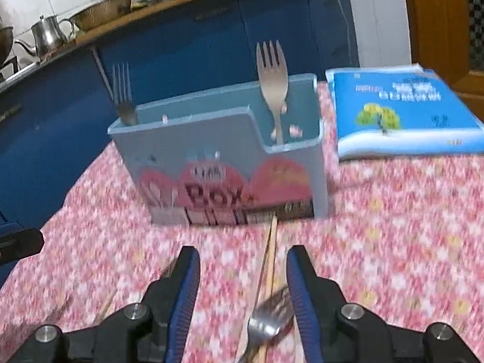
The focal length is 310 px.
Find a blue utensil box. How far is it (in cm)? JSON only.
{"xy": [203, 157], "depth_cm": 24.8}
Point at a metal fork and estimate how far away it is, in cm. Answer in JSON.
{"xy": [271, 315], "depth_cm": 18.8}
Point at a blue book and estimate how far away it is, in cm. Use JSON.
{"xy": [399, 110], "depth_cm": 36.4}
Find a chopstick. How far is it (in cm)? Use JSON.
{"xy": [271, 231], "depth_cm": 26.2}
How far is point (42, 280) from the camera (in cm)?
28.1
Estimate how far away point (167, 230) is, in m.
0.301
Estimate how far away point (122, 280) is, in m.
0.261
